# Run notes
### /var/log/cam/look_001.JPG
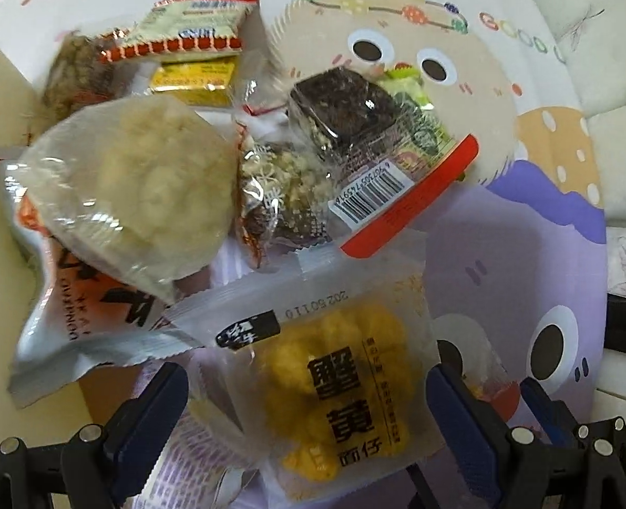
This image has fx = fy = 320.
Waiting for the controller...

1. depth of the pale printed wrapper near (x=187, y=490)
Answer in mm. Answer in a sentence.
The estimated depth of the pale printed wrapper near (x=187, y=490) from the camera is 90 mm.
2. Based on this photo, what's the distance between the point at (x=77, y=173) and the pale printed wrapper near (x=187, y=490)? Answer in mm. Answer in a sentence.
The vector from the point at (x=77, y=173) to the pale printed wrapper near (x=187, y=490) has a length of 113 mm.
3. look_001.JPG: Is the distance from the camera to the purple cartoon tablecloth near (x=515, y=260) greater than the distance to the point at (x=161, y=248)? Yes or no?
Yes.
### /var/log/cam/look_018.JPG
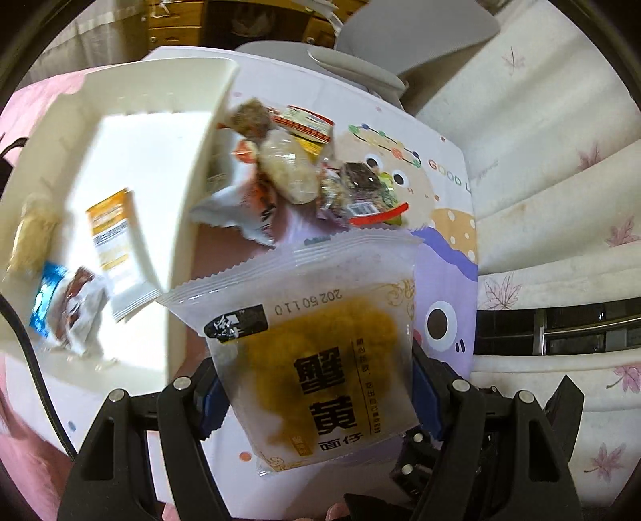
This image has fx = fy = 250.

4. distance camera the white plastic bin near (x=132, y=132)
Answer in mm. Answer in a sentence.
The depth of the white plastic bin near (x=132, y=132) is 205 mm.
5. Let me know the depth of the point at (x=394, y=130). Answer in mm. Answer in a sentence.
Seen from the camera, the point at (x=394, y=130) lies at a depth of 349 mm.
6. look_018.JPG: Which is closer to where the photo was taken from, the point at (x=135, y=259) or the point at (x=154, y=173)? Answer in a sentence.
Of the point at (x=135, y=259) and the point at (x=154, y=173), the one in front from the camera's view is the point at (x=135, y=259).
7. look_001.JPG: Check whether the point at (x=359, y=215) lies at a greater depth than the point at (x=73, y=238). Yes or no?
Yes.
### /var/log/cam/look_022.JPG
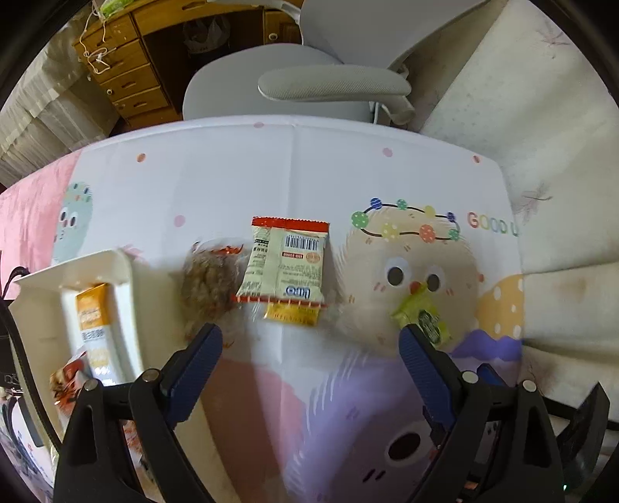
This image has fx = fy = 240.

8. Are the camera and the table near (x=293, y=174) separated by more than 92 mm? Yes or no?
Yes.
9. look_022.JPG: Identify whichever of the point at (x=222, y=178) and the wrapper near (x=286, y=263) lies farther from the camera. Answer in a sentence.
Of the pair the point at (x=222, y=178) and the wrapper near (x=286, y=263), the one farther out is the point at (x=222, y=178).
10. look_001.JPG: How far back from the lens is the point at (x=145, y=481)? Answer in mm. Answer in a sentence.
The estimated depth of the point at (x=145, y=481) from the camera is 65 mm.
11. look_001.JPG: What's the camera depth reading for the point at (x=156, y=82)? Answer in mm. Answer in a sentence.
The camera sees the point at (x=156, y=82) at a depth of 132 mm.
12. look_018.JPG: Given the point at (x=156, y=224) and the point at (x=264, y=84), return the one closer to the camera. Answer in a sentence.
Of the point at (x=156, y=224) and the point at (x=264, y=84), the shallower in depth is the point at (x=156, y=224).
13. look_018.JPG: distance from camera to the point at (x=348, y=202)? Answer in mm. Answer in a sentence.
Along the camera's viewing axis, the point at (x=348, y=202) is 245 mm out.
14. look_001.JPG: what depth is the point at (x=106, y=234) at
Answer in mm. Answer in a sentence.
The point at (x=106, y=234) appears at a camera distance of 73 mm.
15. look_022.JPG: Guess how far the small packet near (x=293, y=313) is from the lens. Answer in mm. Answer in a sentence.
The estimated depth of the small packet near (x=293, y=313) from the camera is 185 mm.
